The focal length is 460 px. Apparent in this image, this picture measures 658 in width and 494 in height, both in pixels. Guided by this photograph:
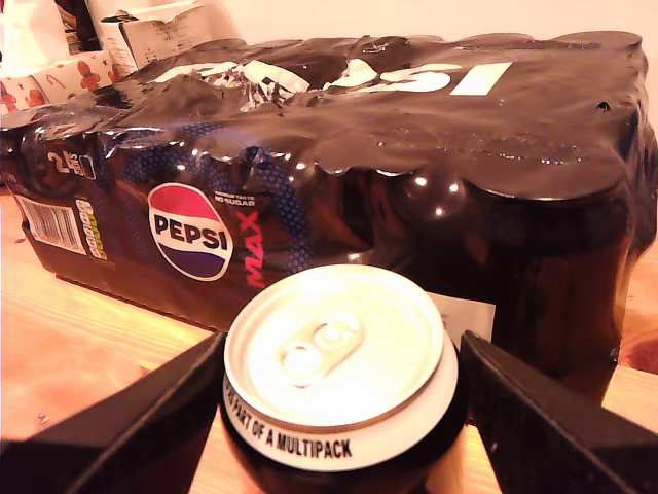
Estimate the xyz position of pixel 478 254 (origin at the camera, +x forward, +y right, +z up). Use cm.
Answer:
(16.9, 5.2, -0.2)

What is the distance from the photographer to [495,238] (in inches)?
6.43

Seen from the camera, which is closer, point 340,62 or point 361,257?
point 361,257

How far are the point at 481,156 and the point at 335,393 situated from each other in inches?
4.62

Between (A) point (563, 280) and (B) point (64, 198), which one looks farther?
(B) point (64, 198)

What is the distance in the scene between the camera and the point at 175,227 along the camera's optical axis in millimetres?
253

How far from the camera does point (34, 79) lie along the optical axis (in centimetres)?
42.3

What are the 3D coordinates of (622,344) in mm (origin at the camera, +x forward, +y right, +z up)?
(247, 151, -50)

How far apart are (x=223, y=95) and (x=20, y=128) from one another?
132mm

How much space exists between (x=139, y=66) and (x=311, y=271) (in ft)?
1.394

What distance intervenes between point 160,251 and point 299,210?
106mm

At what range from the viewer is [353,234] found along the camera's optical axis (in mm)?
195

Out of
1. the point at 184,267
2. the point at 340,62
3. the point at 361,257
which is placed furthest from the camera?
the point at 340,62

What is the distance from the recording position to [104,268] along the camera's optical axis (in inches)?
12.19

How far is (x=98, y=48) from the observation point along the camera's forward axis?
0.511 metres

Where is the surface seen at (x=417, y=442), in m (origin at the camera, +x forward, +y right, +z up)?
(0.098, 0.017, -0.040)

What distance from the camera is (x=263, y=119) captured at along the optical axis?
0.245 m

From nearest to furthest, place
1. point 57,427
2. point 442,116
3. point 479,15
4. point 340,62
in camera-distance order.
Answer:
1. point 57,427
2. point 442,116
3. point 340,62
4. point 479,15

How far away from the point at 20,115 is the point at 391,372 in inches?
13.20

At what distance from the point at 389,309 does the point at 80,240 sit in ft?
0.860

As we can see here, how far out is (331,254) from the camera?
20.6 cm

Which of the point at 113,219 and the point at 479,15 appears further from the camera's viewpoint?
the point at 479,15

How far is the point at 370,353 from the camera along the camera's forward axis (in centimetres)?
10.8
